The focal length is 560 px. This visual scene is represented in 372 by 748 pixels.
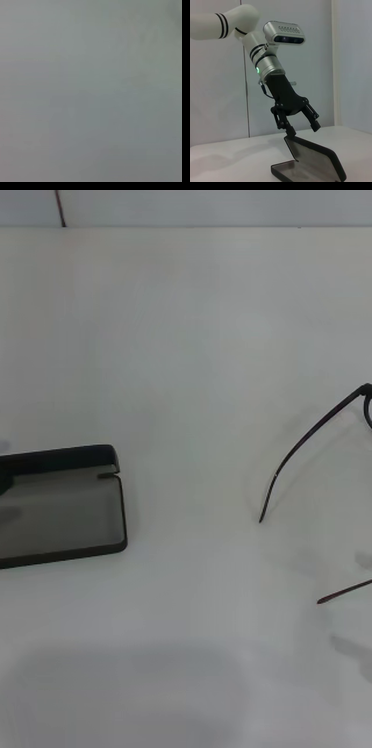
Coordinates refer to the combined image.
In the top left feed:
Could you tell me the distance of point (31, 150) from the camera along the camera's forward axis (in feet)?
1.166

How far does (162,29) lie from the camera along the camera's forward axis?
16.09 inches

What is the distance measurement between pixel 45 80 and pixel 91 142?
0.200 feet

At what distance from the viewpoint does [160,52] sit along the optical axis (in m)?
0.395

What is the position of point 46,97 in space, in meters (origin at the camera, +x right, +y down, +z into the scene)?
(-0.029, 0.004, 0.380)

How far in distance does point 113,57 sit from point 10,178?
11.0cm

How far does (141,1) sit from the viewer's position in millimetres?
430

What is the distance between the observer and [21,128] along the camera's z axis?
1.201 feet

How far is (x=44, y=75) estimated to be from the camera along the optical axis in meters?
0.392

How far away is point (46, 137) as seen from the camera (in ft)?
1.181

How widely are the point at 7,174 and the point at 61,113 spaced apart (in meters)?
0.051

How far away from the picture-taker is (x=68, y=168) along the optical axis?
0.344m

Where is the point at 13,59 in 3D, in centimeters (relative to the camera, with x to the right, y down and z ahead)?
(-5.3, -2.3, 40.4)

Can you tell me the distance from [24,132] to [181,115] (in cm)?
9.9

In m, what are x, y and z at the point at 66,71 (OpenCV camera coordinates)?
(-0.017, -0.014, 0.393)

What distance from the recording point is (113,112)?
0.366m

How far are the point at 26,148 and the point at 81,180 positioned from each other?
0.138ft

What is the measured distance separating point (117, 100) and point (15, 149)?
7.0cm
